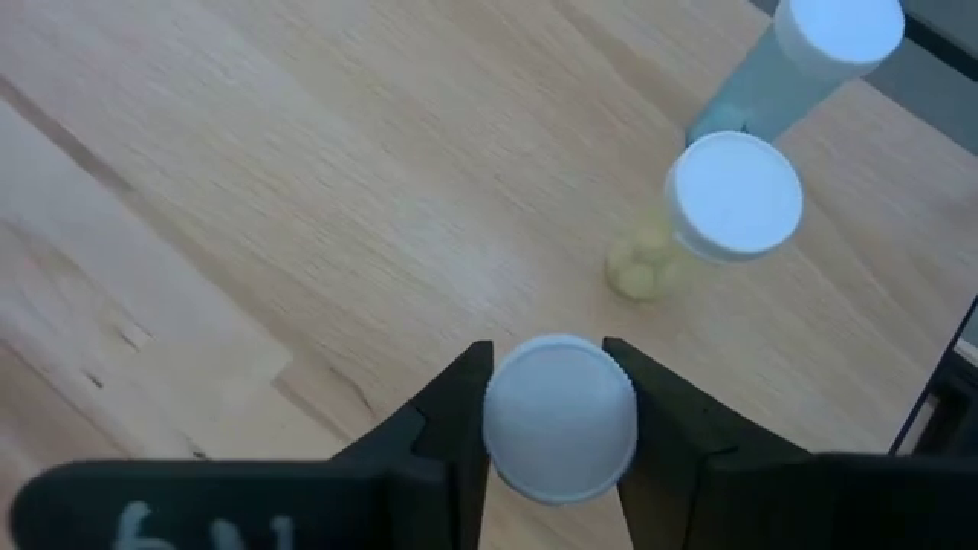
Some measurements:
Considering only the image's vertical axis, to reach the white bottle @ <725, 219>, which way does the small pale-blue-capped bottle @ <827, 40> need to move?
down
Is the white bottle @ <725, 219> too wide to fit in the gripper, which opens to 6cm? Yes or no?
no
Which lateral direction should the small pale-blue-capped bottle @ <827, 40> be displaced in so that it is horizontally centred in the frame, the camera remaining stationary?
left
